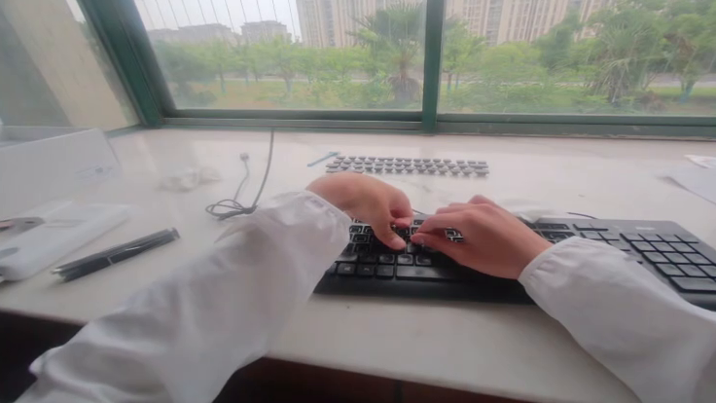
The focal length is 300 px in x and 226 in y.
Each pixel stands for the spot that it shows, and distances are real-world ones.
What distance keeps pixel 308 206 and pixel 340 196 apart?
0.03m

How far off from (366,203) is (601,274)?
0.20 m

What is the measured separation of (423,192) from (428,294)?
244 millimetres

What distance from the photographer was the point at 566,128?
0.74 m

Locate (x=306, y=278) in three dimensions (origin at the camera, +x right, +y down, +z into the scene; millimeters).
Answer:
(-40, 79, 259)

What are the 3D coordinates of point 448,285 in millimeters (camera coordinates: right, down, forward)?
(88, 105, 304)

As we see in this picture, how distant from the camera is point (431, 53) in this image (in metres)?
0.64

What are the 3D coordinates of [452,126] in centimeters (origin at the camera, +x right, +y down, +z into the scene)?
(27.2, -28.1, 81.2)

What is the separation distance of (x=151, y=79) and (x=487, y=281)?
48.06 inches

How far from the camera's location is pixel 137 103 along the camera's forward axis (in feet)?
3.40

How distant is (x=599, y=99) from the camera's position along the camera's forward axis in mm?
5295

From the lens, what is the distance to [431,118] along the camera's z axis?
788 millimetres

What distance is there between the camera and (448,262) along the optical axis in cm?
31.4

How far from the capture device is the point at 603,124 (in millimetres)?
706

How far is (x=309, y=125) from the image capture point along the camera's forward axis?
3.278 feet

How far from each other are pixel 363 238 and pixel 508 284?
0.16 m

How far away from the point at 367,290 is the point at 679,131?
3.172ft

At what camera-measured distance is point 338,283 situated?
0.31 m
